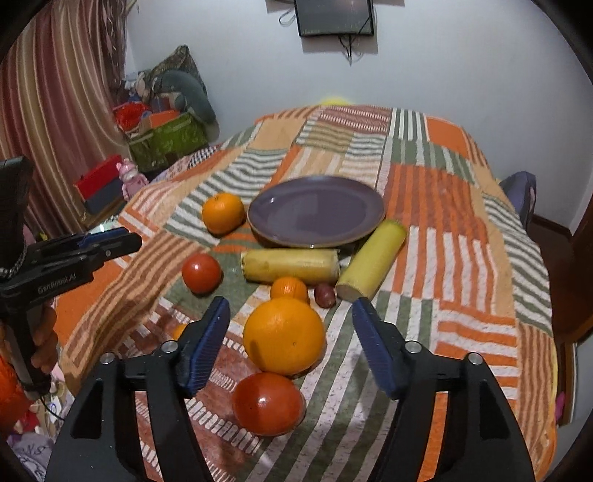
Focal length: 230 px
Q1. If you stretched a string from pixel 436,337 straight to the plate @ 315,211, how long would it be?
A1. Close to 9.2 inches.

Q2. If you stretched a string from the orange @ 223,212 straight to the tomato @ 268,403, how long would it be?
A2. Close to 10.3 inches.

Q3. If you stretched a string from the desk @ 463,260 straight to the dark grape @ 325,295, how long would it be?
A3. Close to 6.9 inches.

Q4. If you stretched a string from pixel 147,73 straight to pixel 165,114, how long would it be?
A4. Close to 18.9 inches.

